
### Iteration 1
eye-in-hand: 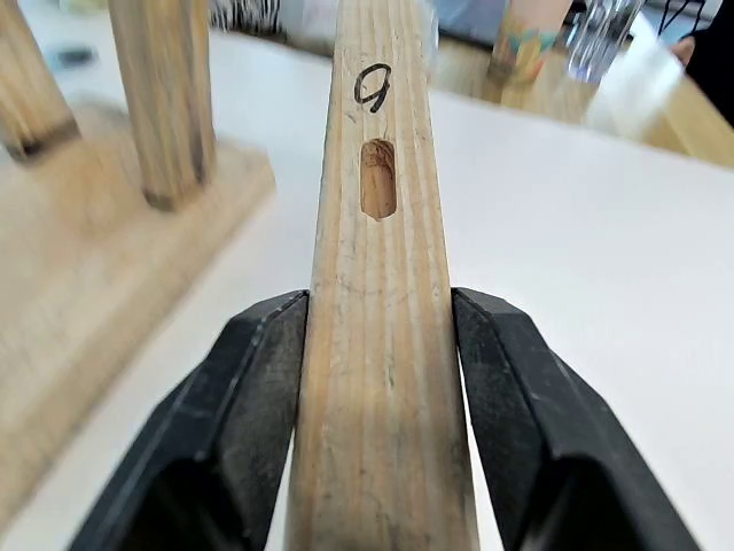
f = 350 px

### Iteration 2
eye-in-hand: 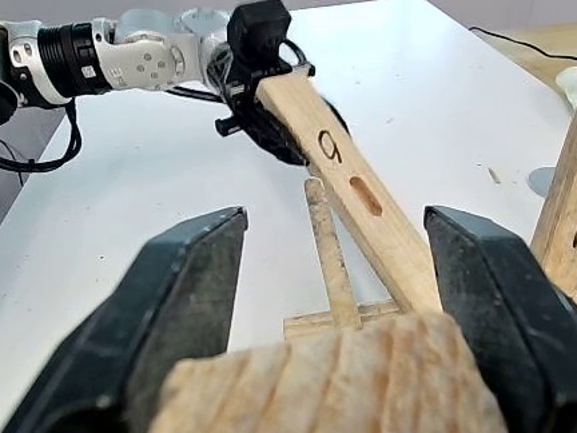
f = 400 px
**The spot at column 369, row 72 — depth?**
Looking through the camera, the spot at column 369, row 72 is about 25.7 inches away.

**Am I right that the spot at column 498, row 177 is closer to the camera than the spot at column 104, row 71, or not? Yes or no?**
No.

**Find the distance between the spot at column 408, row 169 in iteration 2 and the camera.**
The distance from the camera to the spot at column 408, row 169 in iteration 2 is 17.6 inches.

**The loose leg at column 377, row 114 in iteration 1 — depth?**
Along the camera's viewing axis, the loose leg at column 377, row 114 in iteration 1 is 5.3 inches out.

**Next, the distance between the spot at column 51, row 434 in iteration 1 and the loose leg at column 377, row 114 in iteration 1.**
Taking depth into account, the spot at column 51, row 434 in iteration 1 and the loose leg at column 377, row 114 in iteration 1 are 6.8 inches apart.

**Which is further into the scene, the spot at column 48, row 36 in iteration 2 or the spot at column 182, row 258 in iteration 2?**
In terms of distance to the camera, between the spot at column 48, row 36 in iteration 2 and the spot at column 182, row 258 in iteration 2 the larger belongs to the spot at column 48, row 36 in iteration 2.

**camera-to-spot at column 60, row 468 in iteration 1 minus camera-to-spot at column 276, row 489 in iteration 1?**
Taking the spot at column 276, row 489 in iteration 1 as the reference, the spot at column 60, row 468 in iteration 1 is farther away by 2.1 inches.

